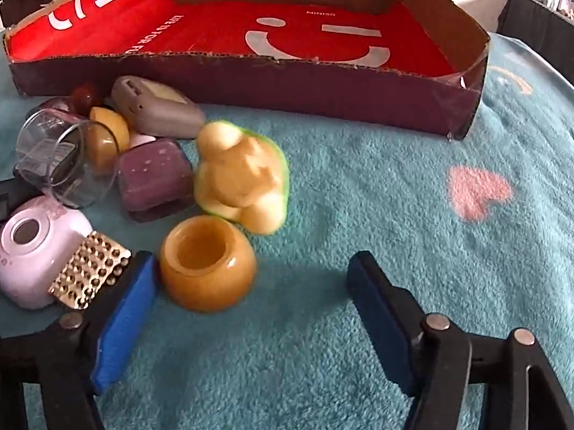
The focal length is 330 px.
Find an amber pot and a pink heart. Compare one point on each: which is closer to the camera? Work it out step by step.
Amber pot: pixel (205, 271), depth ≈ 10.7 cm
Pink heart: pixel (478, 191), depth ≈ 15.0 cm
Compare the depths: 10.7 < 15.0
Answer: amber pot
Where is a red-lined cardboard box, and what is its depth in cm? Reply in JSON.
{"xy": [251, 79], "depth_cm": 18.4}
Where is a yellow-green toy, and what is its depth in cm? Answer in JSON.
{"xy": [243, 177], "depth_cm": 11.6}
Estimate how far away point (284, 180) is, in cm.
12.5
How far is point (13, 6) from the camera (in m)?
0.715
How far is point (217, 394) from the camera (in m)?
0.089
